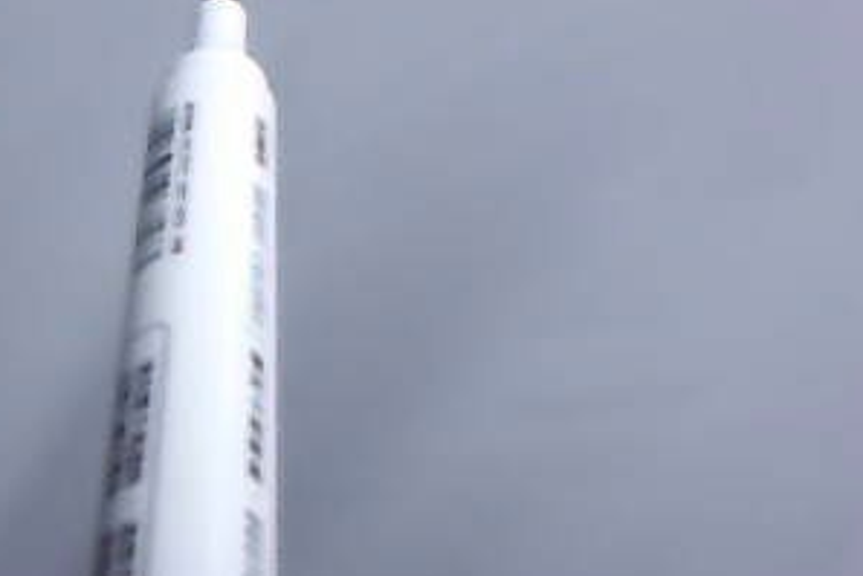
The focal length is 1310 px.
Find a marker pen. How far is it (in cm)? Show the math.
Location: (183, 438)
Edge pixels: (113, 422), (277, 445)
Apparent span = sqrt((277 - 113)**2 + (445 - 422)**2) = 166 px
True span ~ 1.3 cm
Distance from the camera = focal length * true span / apparent span = 1310 * 1.3 / 166 = 10.3 cm
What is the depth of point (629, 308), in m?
0.26
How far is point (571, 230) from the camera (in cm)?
25.2
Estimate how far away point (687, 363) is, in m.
0.26
